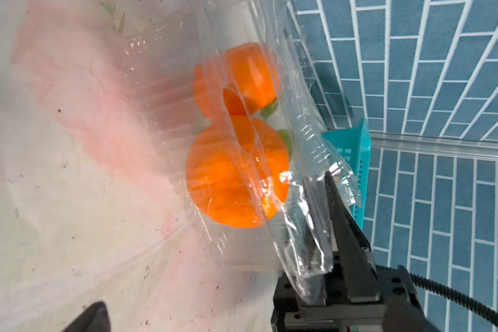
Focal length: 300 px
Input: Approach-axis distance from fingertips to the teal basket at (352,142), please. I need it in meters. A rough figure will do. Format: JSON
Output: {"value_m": 0.35}
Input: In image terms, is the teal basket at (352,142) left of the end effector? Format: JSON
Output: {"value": false}
